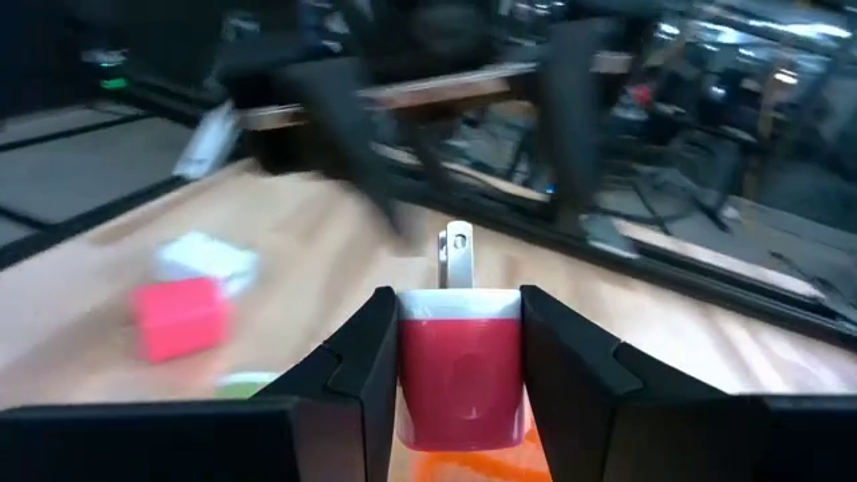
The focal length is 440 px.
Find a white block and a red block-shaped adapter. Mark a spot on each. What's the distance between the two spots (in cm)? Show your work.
White block: at (197, 256), depth ≈ 28.0 cm
Red block-shaped adapter: at (180, 307), depth ≈ 22.8 cm
Difference across the image ≈ 3.0 cm
Depth difference = 28.0 - 22.8 = 5.2 cm
Straight-line distance = sqrt(difference across the image^2 + depth difference^2) = sqrt(3.0^2 + 5.2^2) = 6.0 cm
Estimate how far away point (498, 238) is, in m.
0.481
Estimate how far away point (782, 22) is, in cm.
326.6
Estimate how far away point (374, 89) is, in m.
0.188
